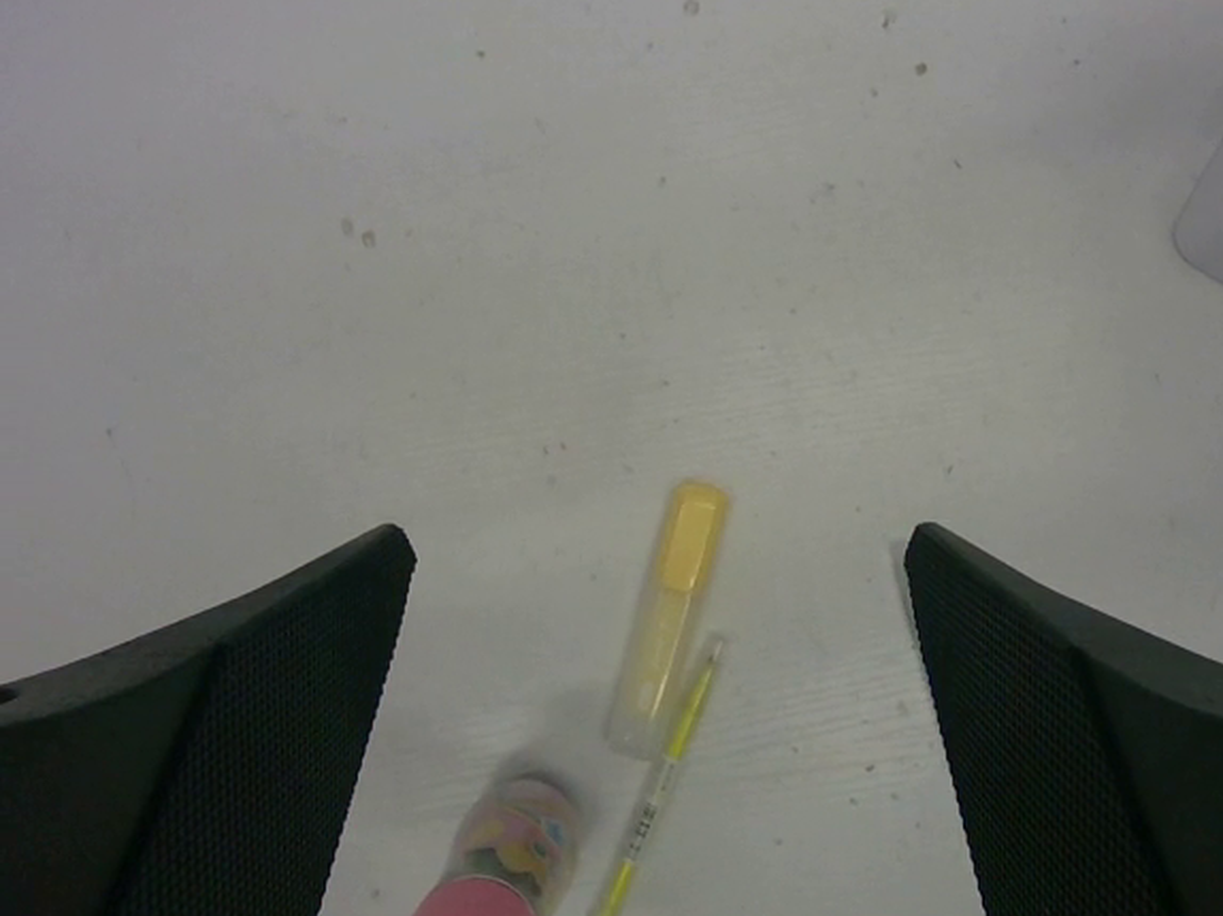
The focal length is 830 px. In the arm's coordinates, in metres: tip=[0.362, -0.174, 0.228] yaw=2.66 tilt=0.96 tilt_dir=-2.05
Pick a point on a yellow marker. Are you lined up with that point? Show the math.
Yellow marker: at (670, 608)
Going straight down, the gripper lands at: (673, 557)
Gap right in the image ≈ -0.002 m
Gap up in the image ≈ -0.022 m
Image right, in the arm's axes = (cos(yaw), sin(yaw)) = (cos(2.66), sin(2.66)) = (-0.886, 0.463)
Image up, in the arm's axes = (-sin(yaw), cos(yaw)) = (-0.463, -0.886)
Move = gap right × image right + gap up × image up = -0.002 × (-0.886, 0.463) + (-0.022) × (-0.463, -0.886) = (0.012, 0.019) m
New position = tip + move = (0.362, -0.174) + (0.012, 0.019) = (0.374, -0.155) m
Length of the move = √(0.012² + 0.019²) = 0.022 m
Lined up (within 0.02 m)? 0.022 ≥ 0.02, so no
